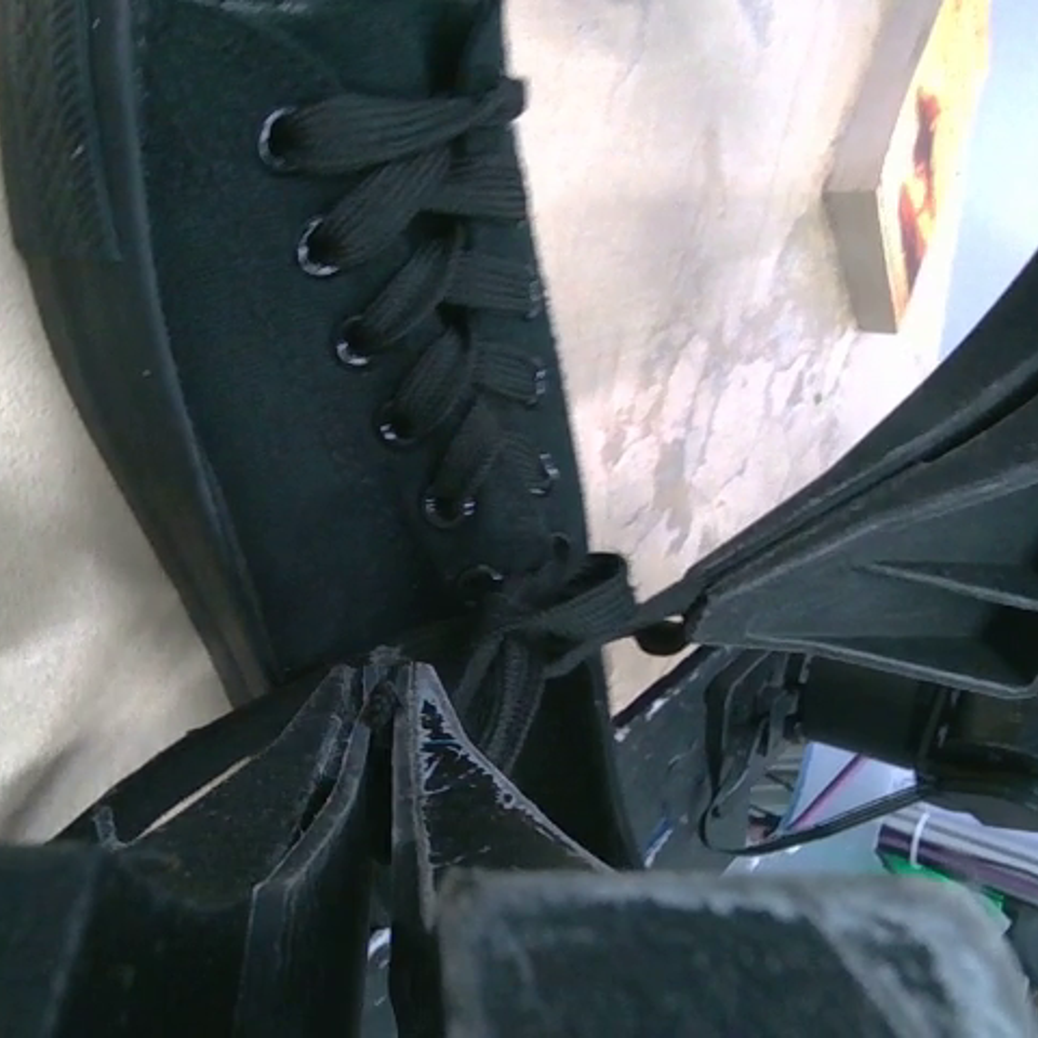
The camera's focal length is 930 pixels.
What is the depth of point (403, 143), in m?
0.142
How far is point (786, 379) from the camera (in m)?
0.414
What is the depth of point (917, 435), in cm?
18.9
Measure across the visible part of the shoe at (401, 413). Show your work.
True size ≈ 8.2 cm
Endpoints: (114, 475), (560, 379)
Size in pixels = √((560 − 114)² + (475 − 379)²) = 456 px
